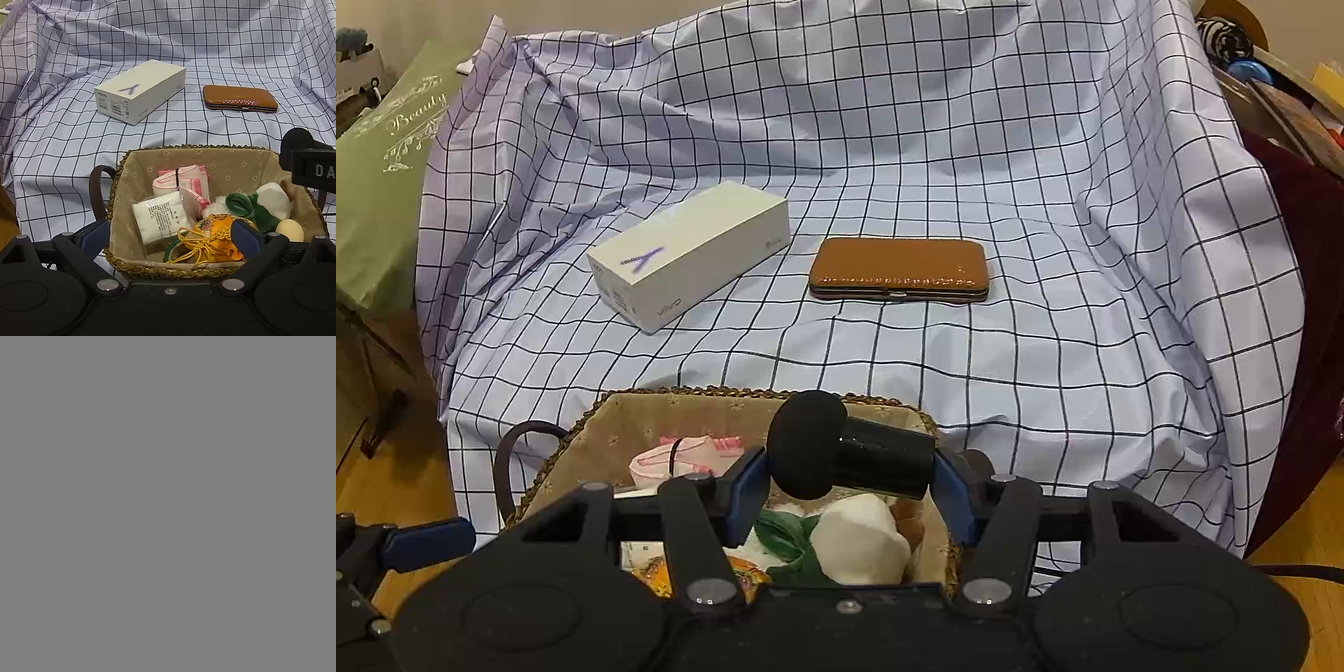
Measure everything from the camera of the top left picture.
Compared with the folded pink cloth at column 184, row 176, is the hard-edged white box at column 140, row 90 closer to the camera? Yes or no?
no

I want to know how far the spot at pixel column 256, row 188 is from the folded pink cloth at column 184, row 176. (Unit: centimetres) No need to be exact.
13

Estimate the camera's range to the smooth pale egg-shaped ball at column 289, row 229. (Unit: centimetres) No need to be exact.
20

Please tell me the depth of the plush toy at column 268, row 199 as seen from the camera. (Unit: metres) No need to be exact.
0.23

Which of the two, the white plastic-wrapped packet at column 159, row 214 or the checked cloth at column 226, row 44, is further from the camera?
checked cloth

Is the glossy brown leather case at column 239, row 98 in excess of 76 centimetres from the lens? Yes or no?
no

